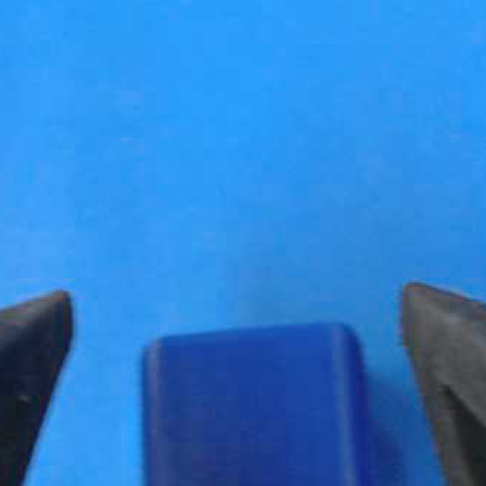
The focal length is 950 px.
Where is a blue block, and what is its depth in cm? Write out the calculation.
Location: (256, 447)
Edge pixels: (143, 458), (368, 443)
Span in the image = √((368 - 143)² + (458 - 443)²) = 225 px
Physical span ≈ 3.6 cm
Distance from the camera = focal length × physical span / span in the image = 950 × 3.6 / 225 = 15.2 cm
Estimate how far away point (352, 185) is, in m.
0.215
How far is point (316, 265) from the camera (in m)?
0.211
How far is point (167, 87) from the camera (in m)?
0.231
